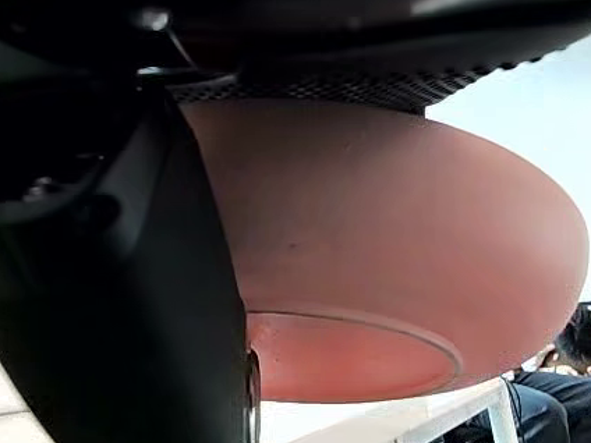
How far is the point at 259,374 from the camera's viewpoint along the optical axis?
0.151m

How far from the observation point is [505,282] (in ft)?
0.316

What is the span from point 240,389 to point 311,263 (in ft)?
0.088

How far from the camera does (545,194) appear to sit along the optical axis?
0.317ft

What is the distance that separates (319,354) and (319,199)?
0.366 feet

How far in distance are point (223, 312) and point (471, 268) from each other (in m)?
0.054

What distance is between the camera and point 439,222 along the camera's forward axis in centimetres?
8.6

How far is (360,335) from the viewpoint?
6.29 inches

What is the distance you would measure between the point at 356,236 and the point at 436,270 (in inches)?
0.78

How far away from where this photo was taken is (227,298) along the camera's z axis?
0.236ft

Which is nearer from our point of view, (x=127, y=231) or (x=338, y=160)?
(x=127, y=231)

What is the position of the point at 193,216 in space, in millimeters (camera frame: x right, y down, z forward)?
(-15, -1, 61)

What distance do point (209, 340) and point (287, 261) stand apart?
0.90 inches

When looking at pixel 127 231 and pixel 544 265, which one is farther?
pixel 544 265

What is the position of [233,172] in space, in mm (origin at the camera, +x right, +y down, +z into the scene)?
(-12, -9, 80)

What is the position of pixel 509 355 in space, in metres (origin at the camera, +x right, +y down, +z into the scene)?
(0.062, 0.039, 0.124)

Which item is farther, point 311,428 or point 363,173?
point 311,428

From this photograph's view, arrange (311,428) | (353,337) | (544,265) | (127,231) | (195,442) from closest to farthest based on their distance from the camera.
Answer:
1. (127,231)
2. (195,442)
3. (544,265)
4. (353,337)
5. (311,428)

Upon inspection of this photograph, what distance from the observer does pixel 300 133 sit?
83 millimetres

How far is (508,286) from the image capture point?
9.7cm

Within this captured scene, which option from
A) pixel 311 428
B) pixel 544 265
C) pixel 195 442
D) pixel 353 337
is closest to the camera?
pixel 195 442

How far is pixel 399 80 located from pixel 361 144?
0.63 inches

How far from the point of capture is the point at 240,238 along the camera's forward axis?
7.9cm
